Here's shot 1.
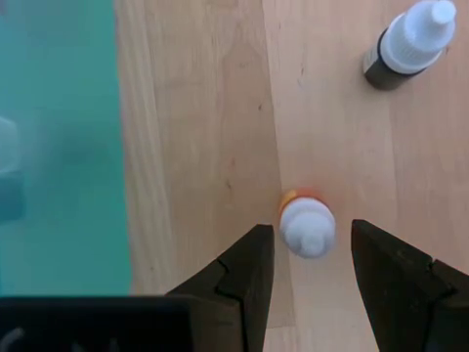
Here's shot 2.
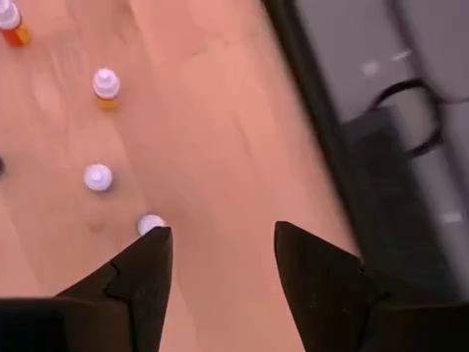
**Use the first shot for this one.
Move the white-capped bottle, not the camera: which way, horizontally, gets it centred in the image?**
Left

